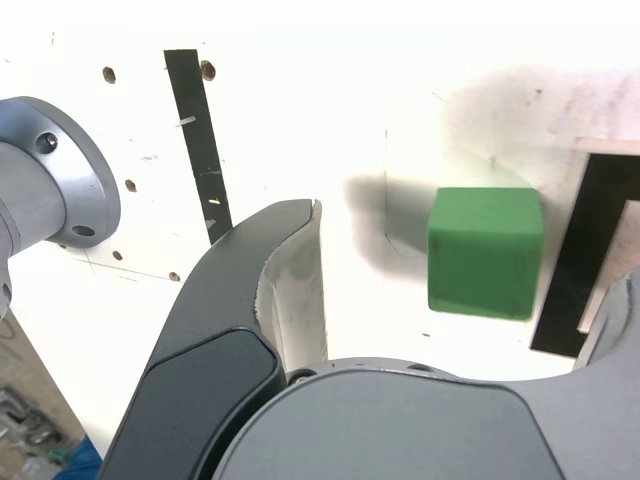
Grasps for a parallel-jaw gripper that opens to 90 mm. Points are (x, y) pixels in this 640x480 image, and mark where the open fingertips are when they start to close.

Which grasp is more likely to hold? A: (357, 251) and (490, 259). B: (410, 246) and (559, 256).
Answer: B

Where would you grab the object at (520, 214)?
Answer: [[410, 234], [562, 242]]

